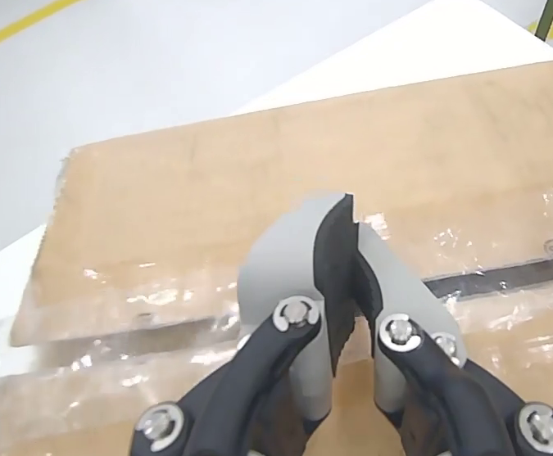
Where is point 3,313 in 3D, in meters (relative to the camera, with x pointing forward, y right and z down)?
(0.412, -0.257, 0.081)

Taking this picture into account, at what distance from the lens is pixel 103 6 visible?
5.876 feet

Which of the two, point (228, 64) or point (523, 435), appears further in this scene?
point (228, 64)

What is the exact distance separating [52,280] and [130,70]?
5.085 feet

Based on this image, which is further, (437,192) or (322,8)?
(322,8)

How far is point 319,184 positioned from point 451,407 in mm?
134

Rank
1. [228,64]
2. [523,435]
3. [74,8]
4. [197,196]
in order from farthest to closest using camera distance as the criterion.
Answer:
[74,8] > [228,64] > [197,196] > [523,435]

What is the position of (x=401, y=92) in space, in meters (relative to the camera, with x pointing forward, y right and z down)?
(0.210, 0.069, -0.076)

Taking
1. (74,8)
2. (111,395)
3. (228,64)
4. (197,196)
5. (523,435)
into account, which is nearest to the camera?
(523,435)

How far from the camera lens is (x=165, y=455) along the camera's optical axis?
7.6 cm

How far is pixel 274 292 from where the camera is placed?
96mm

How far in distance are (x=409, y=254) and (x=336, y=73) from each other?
0.353m

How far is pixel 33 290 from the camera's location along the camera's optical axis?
0.620 ft

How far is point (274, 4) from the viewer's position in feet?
5.167

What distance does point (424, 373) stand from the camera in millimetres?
78

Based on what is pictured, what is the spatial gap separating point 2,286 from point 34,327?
0.985 feet

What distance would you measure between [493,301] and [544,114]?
0.353ft

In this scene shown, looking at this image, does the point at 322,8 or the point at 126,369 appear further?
the point at 322,8

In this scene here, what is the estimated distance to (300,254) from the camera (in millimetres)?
95

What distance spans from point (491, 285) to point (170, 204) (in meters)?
0.152

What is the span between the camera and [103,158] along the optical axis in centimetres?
23.3

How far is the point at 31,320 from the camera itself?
0.180 m

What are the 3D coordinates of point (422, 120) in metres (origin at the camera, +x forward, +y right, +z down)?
(0.196, 0.076, -0.057)
